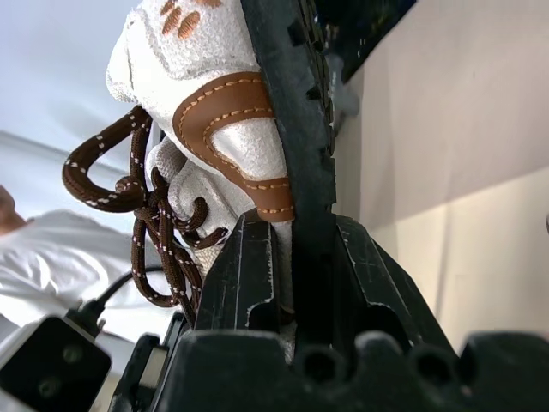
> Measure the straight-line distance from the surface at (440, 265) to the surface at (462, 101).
Looks like 172 mm.
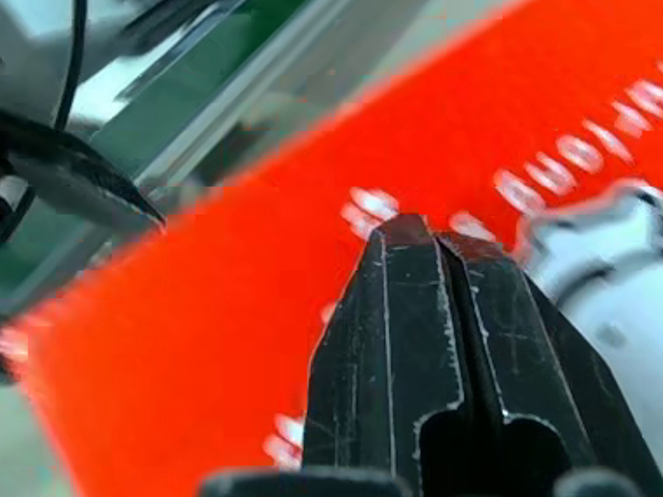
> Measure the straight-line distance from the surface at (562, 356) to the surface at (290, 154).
Looks like 80 mm.
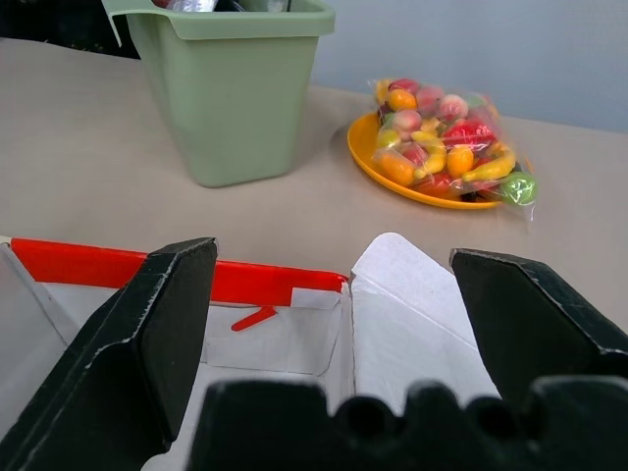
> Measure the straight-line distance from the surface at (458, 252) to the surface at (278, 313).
Looks like 99 mm.
